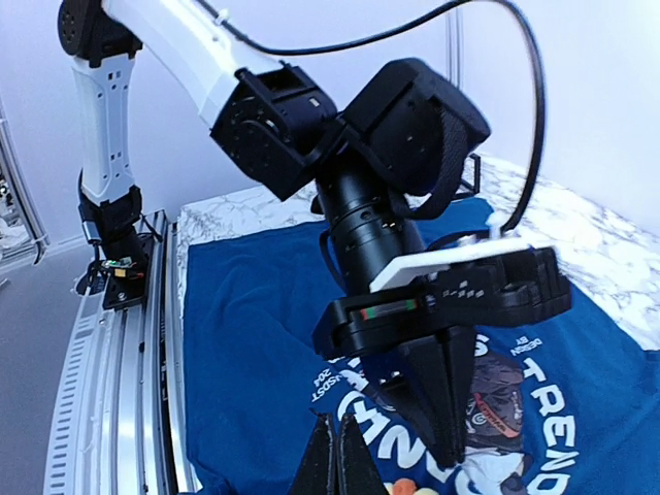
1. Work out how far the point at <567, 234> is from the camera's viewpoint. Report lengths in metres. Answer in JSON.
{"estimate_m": 0.45}
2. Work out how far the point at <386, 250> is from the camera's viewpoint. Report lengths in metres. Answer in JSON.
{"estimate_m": 0.20}
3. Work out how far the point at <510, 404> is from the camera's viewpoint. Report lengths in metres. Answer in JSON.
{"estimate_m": 0.24}
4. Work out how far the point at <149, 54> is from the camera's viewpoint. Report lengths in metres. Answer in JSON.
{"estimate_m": 0.52}
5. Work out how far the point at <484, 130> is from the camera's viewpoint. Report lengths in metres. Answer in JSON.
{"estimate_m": 0.17}
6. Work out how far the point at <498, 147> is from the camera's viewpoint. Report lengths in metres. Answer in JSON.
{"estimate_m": 0.74}
